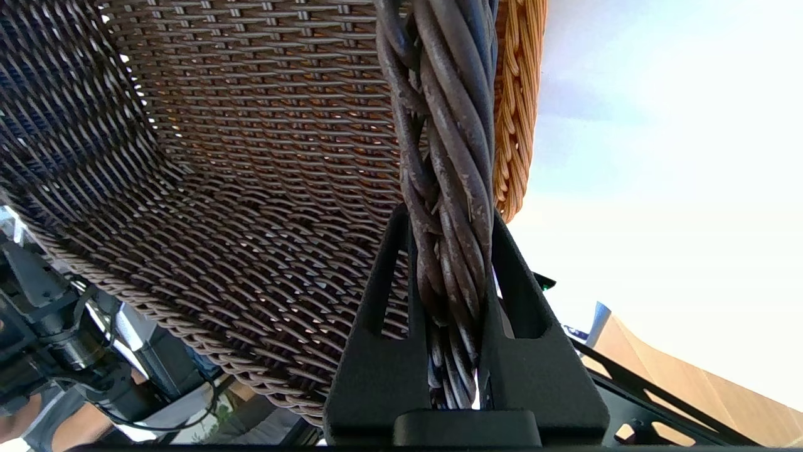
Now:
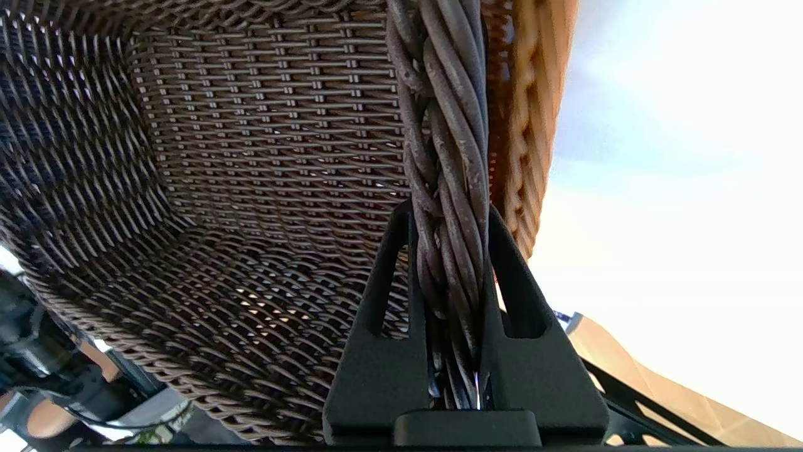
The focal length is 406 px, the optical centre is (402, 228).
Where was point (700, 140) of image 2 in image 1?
[686, 121]
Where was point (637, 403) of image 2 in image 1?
[645, 391]
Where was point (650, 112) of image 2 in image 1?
[639, 98]
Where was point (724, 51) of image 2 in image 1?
[700, 38]
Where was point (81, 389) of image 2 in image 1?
[112, 386]
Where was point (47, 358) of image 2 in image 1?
[84, 352]
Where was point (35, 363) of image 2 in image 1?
[73, 356]
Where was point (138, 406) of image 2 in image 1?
[163, 409]
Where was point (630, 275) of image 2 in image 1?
[632, 258]
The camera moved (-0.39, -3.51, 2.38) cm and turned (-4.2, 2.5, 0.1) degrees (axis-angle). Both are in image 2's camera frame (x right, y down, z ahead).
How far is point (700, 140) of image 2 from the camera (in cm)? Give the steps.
Same point in image 1: (686, 121)
Lens distortion: small
Without the rotation = (686, 121) rotated by (4.2, -2.5, -0.1) degrees = (666, 92)
Shift in y = 92 - 140 = -48 px
Pixels from centre = 92 - 228 = -136 px
Depth = (focal length · move down - pixels from centre · move ahead) / shift = (406 · (-3.51) - (-136) · 2.38) / (-48) = (-1425.06 - (-323.68)) / (-48) = -1101.38 / (-48) = 22.9 cm
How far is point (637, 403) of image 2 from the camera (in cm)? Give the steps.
Same point in image 1: (645, 391)
Lens distortion: small
Without the rotation = (645, 391) rotated by (4.2, -2.5, -0.1) degrees = (616, 354)
Shift in y = 354 - 403 = -49 px
Pixels from centre = 354 - 228 = 126 px
Depth = (focal length · move down - pixels from centre · move ahead) / shift = (406 · (-3.51) - 126 · 2.38) / (-49) = (-1425.06 - 299.88) / (-49) = -1724.94 / (-49) = 35.2 cm
